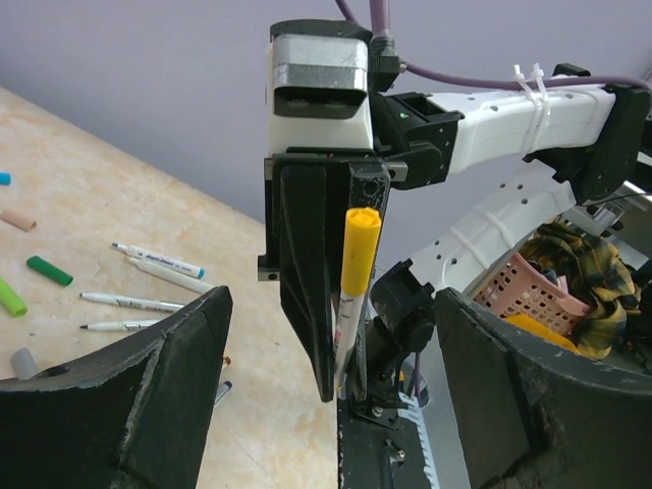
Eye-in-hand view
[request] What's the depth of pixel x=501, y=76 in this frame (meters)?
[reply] around 0.659 meters
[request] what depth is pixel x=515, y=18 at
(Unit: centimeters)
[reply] around 62.0 centimeters
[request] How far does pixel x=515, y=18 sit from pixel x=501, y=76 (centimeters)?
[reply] around 8.5 centimeters
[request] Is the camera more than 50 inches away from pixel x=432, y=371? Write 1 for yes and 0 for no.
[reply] 0
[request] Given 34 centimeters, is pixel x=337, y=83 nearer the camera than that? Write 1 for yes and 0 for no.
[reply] 1
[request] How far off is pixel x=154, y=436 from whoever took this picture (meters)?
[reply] around 0.084 meters
